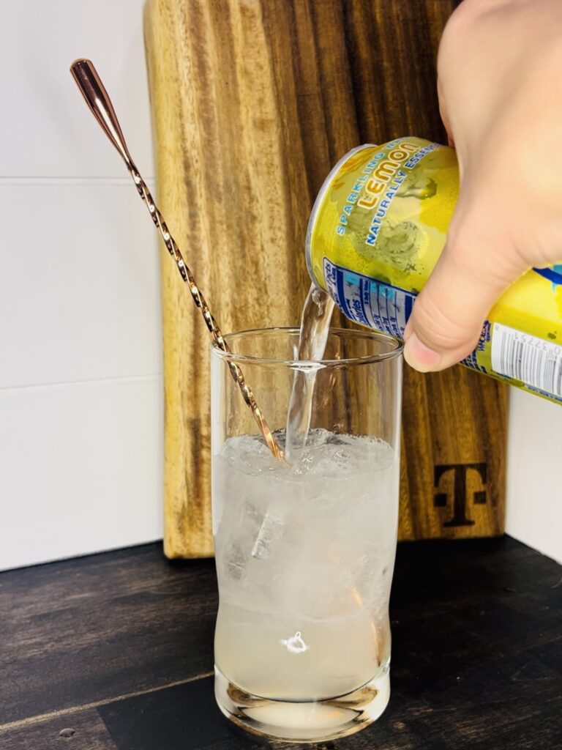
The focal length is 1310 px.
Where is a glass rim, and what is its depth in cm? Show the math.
Pixel: (302, 363)
Edge pixels: (211, 348), (402, 348)
Size in the image = 402 − 211 = 191 px
True size ≈ 6.6 cm
Depth = focal length × true size / size in the image = 1310 × 6.6 / 191 = 45.3 cm
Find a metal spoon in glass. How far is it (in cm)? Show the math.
Pixel: (118, 140)
Edge pixels: (80, 59), (280, 458)
Size in the image = √((280 − 80)² + (458 − 59)²) = 446 px
True size ≈ 16.2 cm
Depth = focal length × true size / size in the image = 1310 × 16.2 / 446 = 47.6 cm
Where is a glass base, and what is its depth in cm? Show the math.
Pixel: (304, 711)
Edge pixels: (222, 711), (383, 710)
Size in the image = √((383 − 222)² + (711 − 710)²) = 161 px
True size ≈ 5.7 cm
Depth = focal length × true size / size in the image = 1310 × 5.7 / 161 = 46.4 cm
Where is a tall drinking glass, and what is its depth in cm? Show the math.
Pixel: (304, 535)
Edge pixels: (298, 332), (298, 740)
Size in the image = 740 − 332 = 408 px
True size ≈ 14.3 cm
Depth = focal length × true size / size in the image = 1310 × 14.3 / 408 = 45.9 cm
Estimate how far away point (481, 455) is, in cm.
62.2
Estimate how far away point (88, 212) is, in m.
0.581
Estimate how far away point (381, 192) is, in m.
0.438
